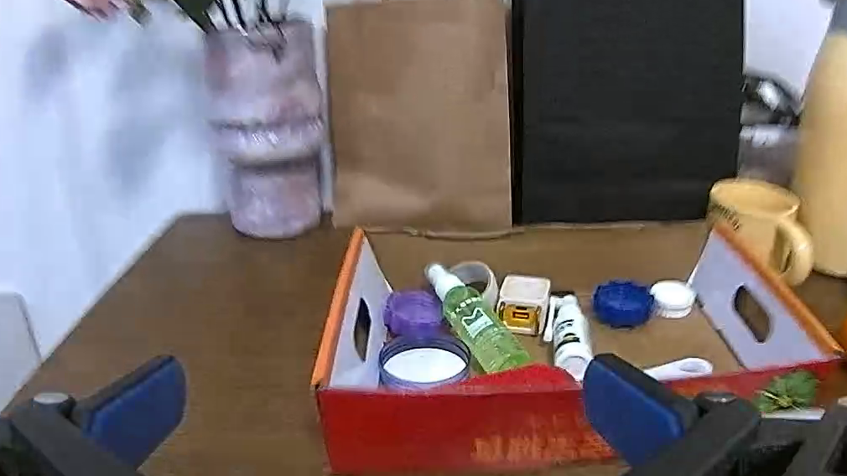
Question: Tell me the width of the pink vase in the real world.
Answer: 12.3 cm

Question: Tell me which of the purple cap at (x=411, y=311) and the orange-rimmed cardboard box sits nearer to the lens.
Answer: the orange-rimmed cardboard box

